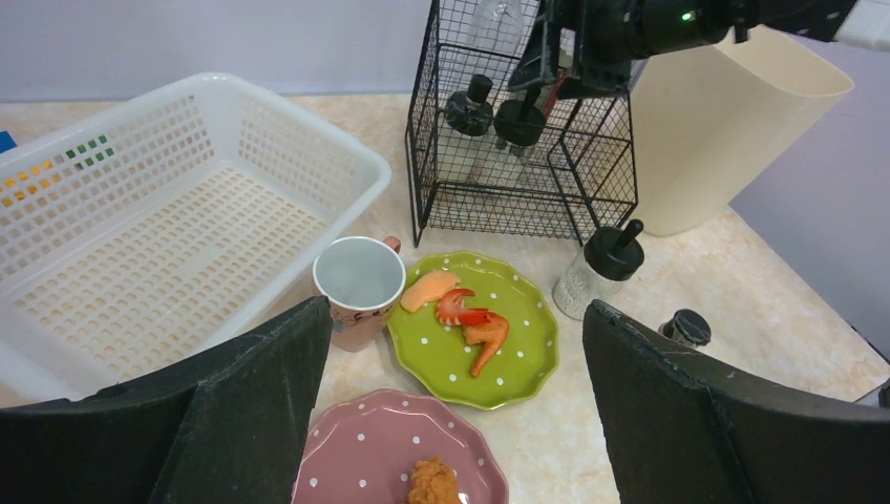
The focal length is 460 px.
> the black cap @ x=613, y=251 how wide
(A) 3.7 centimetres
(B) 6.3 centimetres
B
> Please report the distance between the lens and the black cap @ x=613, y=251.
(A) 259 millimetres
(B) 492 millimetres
B
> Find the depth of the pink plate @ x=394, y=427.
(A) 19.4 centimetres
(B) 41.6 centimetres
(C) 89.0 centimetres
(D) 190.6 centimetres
B
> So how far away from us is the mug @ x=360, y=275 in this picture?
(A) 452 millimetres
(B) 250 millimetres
A
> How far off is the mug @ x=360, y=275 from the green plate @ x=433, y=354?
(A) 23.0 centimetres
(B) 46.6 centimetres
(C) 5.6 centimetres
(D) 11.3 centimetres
D
